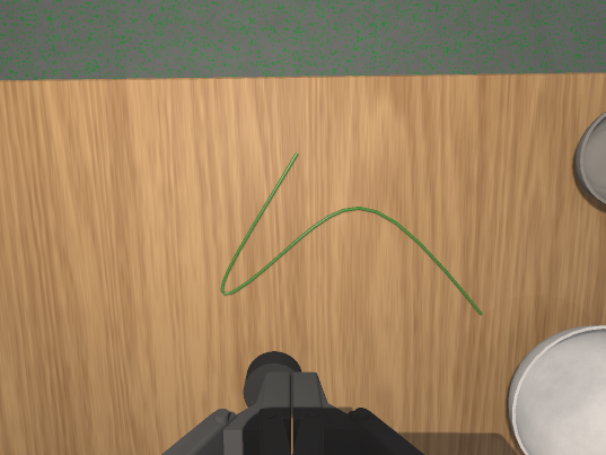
> What's the depth of the bowl located at (586, 403) in this frame? No need to be exact.
379 mm
> Who's farther from the camera here, the surface at (480, 88) or the surface at (146, 29)?
The surface at (146, 29)
> Quick one: depth of the surface at (272, 229)? No need to be exact.
346 mm
> Depth estimate for the surface at (253, 201), please. No need to be exact.
342 mm
> At what distance from the camera does the surface at (508, 60) appear? No need to be exact.
969 mm
> What's the camera's distance to the surface at (63, 7)? No need to be exact.
891 mm
> What's the length of the vector from the bowl located at (586, 403) to the surface at (508, 60)? No need to be exact.
907 mm
> depth of the surface at (462, 263)
No need to be exact.
360 mm
